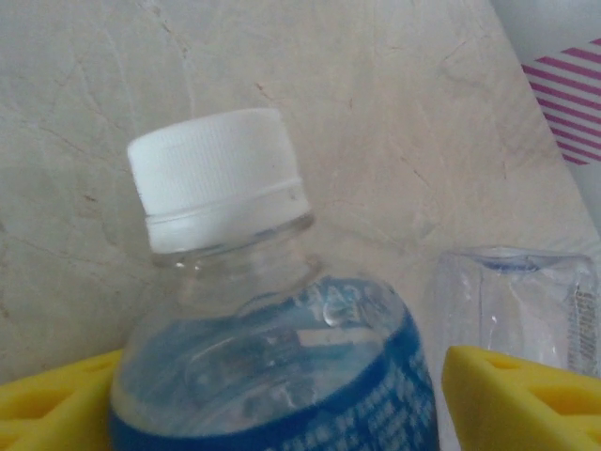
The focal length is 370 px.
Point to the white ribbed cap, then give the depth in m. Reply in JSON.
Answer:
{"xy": [217, 179], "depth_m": 0.082}

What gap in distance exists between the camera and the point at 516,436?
64 mm

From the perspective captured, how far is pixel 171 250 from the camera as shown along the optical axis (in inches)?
3.47

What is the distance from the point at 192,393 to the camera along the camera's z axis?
0.216 ft

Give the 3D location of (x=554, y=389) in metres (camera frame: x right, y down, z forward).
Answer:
(0.049, 0.031, 0.069)

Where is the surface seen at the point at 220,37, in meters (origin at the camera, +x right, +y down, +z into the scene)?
(-0.021, -0.053, 0.103)

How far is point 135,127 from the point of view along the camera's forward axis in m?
0.092

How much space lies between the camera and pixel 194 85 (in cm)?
10.0

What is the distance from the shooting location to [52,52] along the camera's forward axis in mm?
81

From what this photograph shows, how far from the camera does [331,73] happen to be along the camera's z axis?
0.411 feet

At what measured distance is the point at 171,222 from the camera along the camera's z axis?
8.4 centimetres

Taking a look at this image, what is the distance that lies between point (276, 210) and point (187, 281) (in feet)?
0.098

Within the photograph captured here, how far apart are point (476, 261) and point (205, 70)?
0.146 metres

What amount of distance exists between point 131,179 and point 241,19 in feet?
0.186

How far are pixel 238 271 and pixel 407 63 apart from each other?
11.1 cm

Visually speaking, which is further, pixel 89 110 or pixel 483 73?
pixel 483 73

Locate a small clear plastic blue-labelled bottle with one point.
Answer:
(273, 377)

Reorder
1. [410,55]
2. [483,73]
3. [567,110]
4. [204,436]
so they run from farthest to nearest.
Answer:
[567,110] > [483,73] > [410,55] > [204,436]

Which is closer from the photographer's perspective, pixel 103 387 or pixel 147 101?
pixel 103 387
